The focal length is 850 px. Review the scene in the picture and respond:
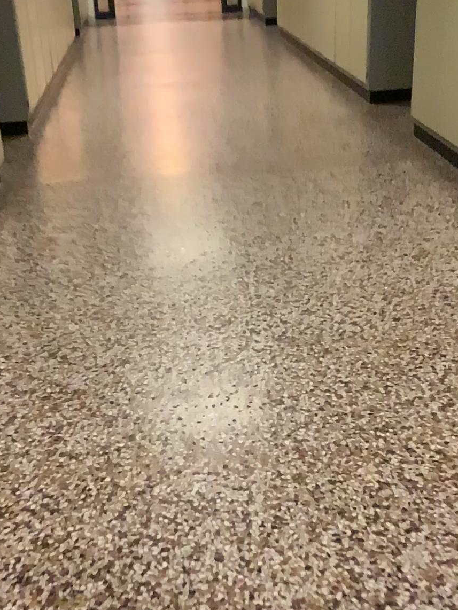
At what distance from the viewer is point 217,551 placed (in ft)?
6.64

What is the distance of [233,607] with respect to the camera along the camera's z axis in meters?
1.85

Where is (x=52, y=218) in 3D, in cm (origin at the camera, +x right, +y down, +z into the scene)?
(-92, -45, 442)

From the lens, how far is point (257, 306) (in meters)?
3.31

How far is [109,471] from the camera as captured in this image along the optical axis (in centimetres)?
235

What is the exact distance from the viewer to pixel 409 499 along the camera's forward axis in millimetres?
2180

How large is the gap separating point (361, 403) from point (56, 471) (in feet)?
3.07

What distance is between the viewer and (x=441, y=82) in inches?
195

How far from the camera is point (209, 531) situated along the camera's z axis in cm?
210

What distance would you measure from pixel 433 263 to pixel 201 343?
1187mm

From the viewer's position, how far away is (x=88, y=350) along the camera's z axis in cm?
301

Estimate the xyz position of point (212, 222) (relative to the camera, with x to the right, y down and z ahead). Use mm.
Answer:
(-79, -412, 4276)

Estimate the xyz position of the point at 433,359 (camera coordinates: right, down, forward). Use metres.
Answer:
(0.68, 0.18, 2.85)

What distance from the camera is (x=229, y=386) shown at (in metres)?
2.74
